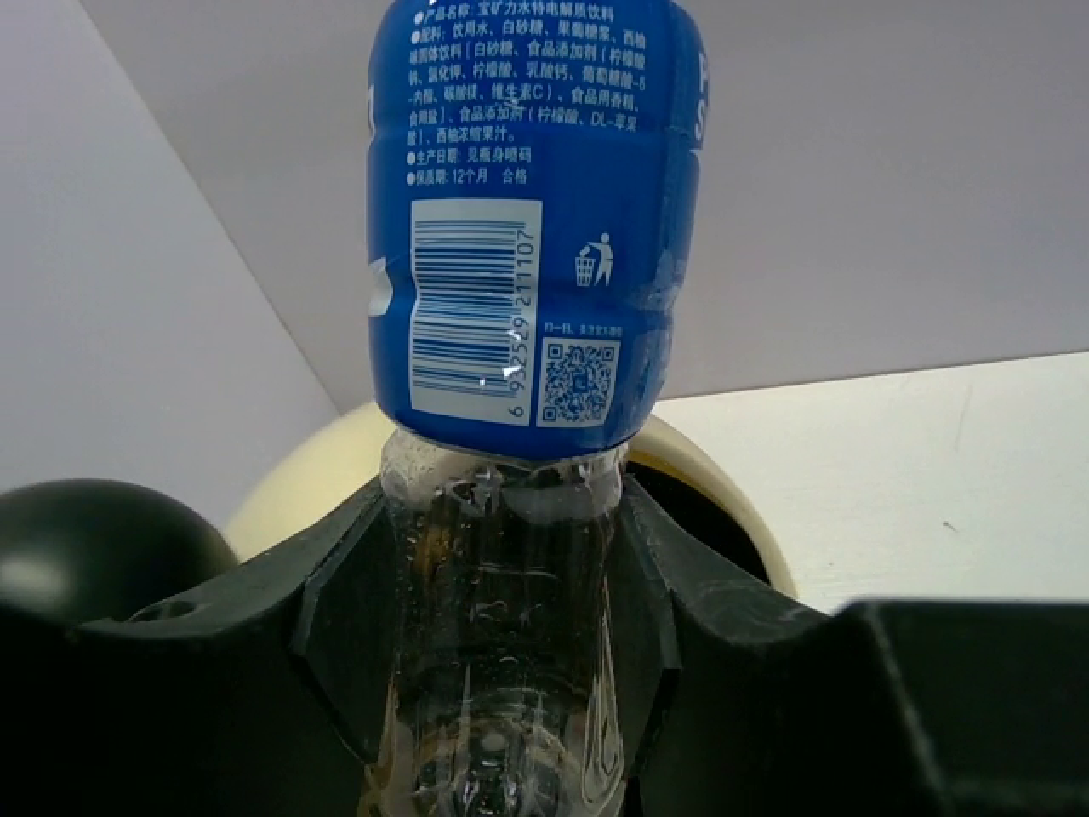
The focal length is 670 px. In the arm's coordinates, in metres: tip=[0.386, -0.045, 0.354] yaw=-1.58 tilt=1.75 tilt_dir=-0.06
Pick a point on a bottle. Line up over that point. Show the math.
Bottle: pixel (519, 256)
Going straight down, the gripper lands at: (507, 490)
Gap right in the picture ≈ 0.019 m
Gap up in the picture ≈ -0.013 m (as if seen from straight overhead; perspective puts the point's pixel above the landing spot)
Picture right, in the arm's axes = (cos(yaw), sin(yaw)) = (cos(-1.58), sin(-1.58)) = (-0.009, -1.000)
Picture up, in the arm's axes = (-sin(yaw), cos(yaw)) = (1.000, -0.009)
Move = gap right × picture right + gap up × picture up = 0.019 × (-0.009, -1.000) + (-0.013) × (1.000, -0.009) = (-0.013, -0.019) m
Goal = tip + move = (0.386, -0.045) + (-0.013, -0.019) = (0.373, -0.064) m
Length of the move = √((-0.013)² + (-0.019)²) = 0.023 m
Lined up before moving (within 0.02 m)? 0.023 ≥ 0.02, so no
